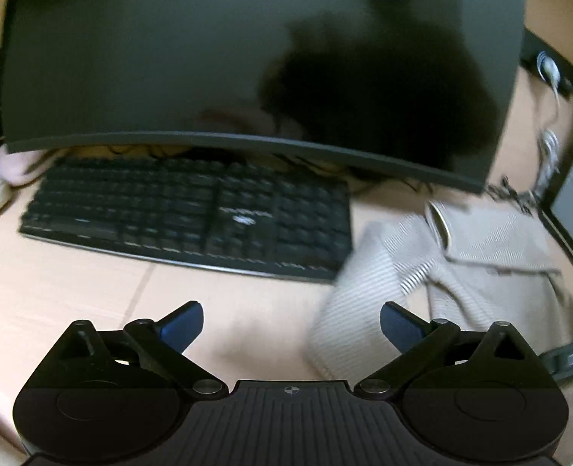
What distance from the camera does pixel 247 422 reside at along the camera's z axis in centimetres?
5.0

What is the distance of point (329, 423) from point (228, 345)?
22.0 cm

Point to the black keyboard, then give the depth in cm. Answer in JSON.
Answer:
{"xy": [191, 216], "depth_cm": 31.0}

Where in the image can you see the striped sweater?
(438, 262)

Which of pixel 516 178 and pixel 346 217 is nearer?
pixel 346 217

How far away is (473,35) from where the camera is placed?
0.613 feet

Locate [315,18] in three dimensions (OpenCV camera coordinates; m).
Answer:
(0.026, -0.190, 0.203)

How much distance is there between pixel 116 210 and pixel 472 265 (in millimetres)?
447

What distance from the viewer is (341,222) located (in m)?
0.326

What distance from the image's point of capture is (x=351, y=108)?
0.251 metres

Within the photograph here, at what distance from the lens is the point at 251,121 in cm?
26.5

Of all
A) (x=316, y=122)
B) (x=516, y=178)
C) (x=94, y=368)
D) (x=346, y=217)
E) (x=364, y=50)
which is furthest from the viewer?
(x=516, y=178)

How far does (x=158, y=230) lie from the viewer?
29.8 cm

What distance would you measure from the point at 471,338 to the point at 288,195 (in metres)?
0.275

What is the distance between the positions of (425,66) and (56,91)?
0.410 m

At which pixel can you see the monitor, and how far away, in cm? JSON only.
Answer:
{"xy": [252, 68], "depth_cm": 23.5}

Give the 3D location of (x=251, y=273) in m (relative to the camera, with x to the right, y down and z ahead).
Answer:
(-0.036, 0.040, 0.288)

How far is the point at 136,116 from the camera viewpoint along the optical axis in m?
0.264

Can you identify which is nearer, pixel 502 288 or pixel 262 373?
pixel 262 373

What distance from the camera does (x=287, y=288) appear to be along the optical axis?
0.964 ft
